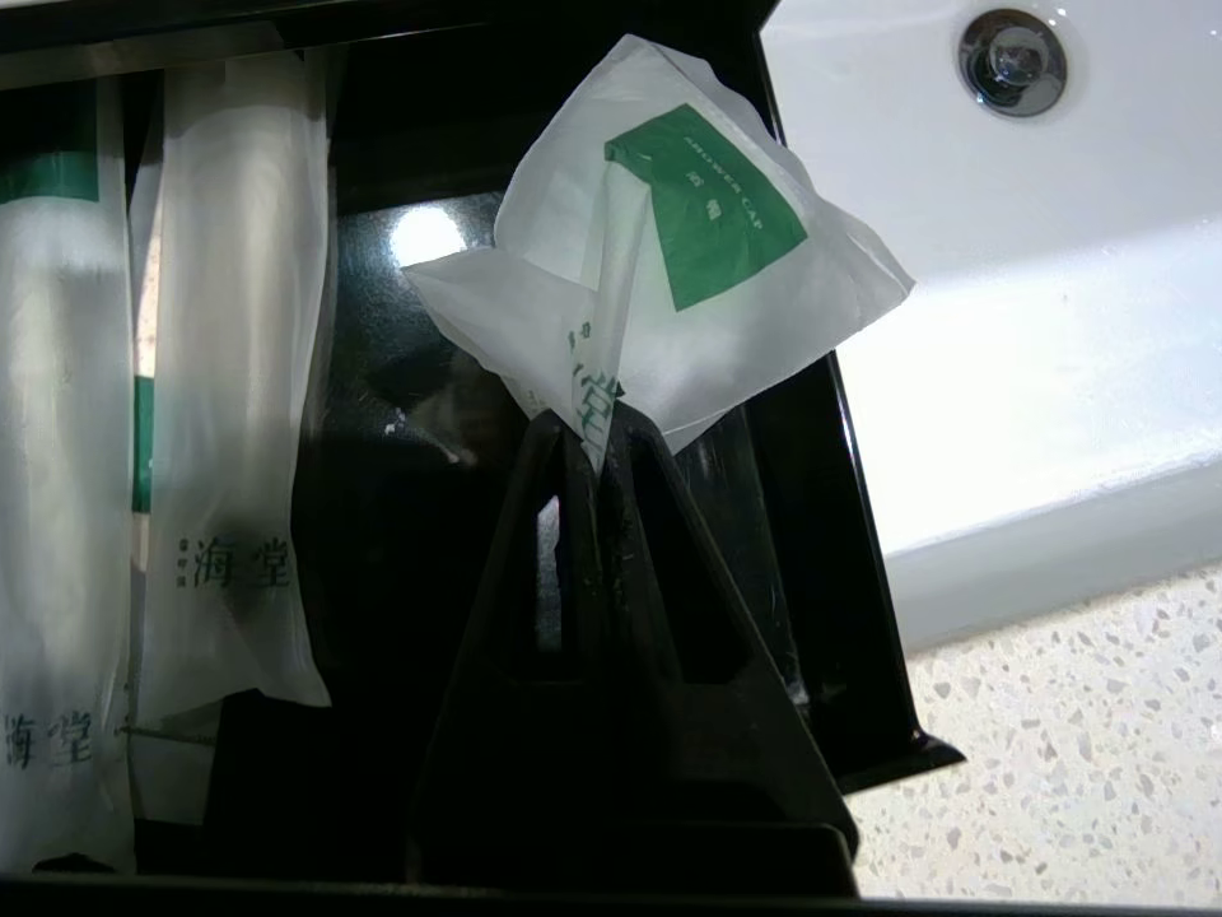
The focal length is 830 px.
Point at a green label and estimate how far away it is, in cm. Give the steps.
Position in the image: (727, 220)
Edge pixels: (663, 115), (745, 280)
Apparent size = √((745 − 663)² + (280 − 115)²) = 184 px
Real size ≈ 3.0 cm
Depth = focal length × real size / apparent size = 830 × 3.0 / 184 = 13.5 cm
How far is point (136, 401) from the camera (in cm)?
17.7
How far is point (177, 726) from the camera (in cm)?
17.1
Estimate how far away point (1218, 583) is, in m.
0.216
